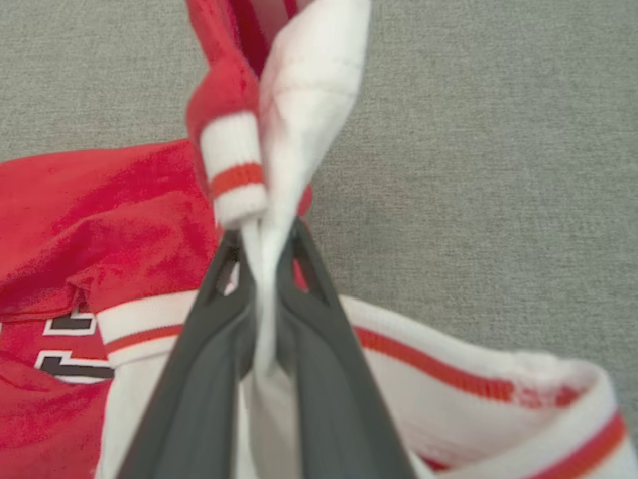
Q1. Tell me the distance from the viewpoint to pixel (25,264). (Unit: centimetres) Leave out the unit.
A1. 16.1

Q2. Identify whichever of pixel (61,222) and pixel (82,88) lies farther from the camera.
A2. pixel (82,88)

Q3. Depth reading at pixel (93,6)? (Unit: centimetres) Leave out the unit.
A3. 24.0

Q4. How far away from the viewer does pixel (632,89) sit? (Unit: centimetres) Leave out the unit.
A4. 22.0

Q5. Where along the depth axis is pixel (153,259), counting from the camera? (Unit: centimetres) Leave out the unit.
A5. 16.7

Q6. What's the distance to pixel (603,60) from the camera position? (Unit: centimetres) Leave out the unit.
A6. 22.6

